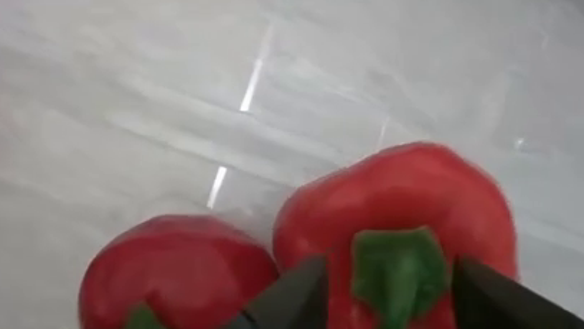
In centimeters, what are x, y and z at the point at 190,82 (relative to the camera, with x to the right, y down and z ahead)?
(-4.3, -3.5, 20.9)

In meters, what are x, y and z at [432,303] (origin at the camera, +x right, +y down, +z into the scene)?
(0.039, 0.039, 0.124)

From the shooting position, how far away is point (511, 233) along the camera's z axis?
4.96 inches

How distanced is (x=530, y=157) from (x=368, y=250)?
121mm

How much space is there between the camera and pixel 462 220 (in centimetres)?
12.4

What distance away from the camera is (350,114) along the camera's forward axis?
207 mm

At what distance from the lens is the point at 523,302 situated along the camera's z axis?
74 mm

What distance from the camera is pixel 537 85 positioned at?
208 millimetres

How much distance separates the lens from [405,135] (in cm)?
20.6

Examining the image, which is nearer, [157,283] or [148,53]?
[157,283]

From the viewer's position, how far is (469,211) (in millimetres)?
125

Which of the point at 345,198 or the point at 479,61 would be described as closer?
the point at 345,198

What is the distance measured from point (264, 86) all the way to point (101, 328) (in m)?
0.116

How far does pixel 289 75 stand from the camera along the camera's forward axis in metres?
0.209

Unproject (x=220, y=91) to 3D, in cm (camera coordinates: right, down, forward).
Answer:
(-3.0, -3.1, 20.9)

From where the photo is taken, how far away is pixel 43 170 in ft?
0.673

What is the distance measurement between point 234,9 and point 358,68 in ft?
0.196

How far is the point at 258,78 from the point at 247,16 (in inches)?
1.10

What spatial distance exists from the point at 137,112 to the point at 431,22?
0.136 meters

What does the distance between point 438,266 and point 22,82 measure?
185 mm

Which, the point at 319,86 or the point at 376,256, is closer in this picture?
the point at 376,256
